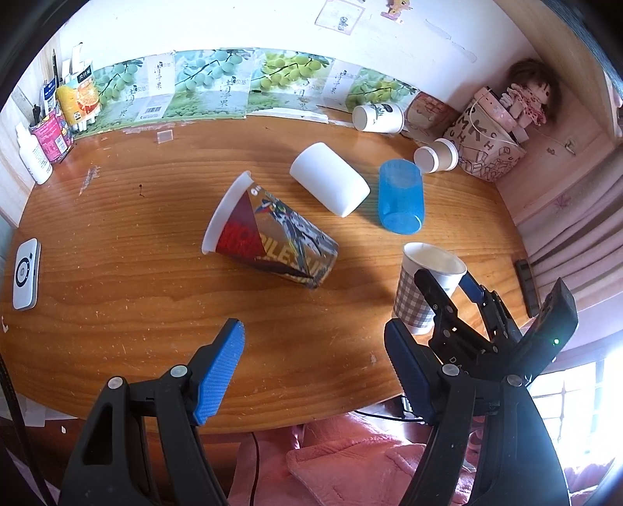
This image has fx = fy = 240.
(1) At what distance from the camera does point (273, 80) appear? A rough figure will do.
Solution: about 15 in
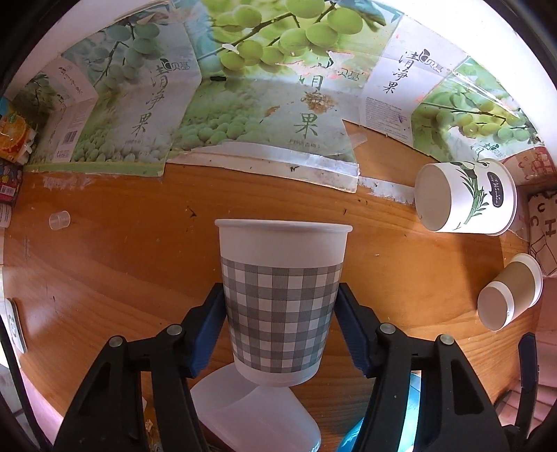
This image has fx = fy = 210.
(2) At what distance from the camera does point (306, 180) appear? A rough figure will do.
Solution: about 6 in
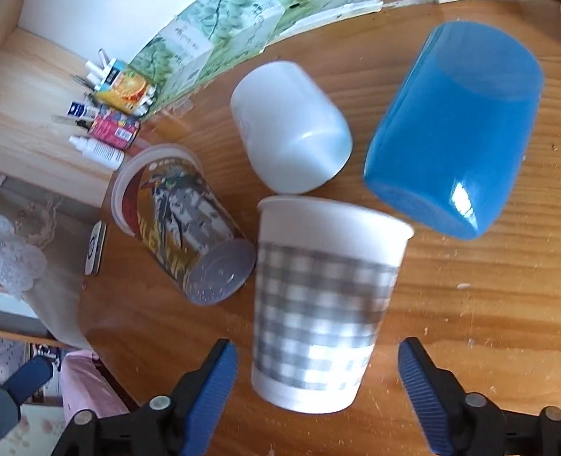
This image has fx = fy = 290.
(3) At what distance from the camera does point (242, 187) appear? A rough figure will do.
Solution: about 10 in
